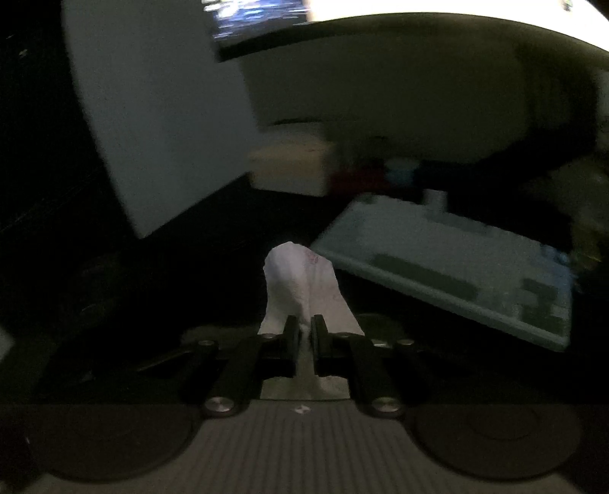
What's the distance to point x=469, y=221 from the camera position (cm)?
31.0 cm.
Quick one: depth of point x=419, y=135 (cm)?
45.5 cm.
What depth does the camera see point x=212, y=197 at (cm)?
54.3 cm.
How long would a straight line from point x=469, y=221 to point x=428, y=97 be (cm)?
24.9 cm.
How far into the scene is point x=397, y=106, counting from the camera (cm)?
44.7 cm.
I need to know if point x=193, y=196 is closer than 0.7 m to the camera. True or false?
False.
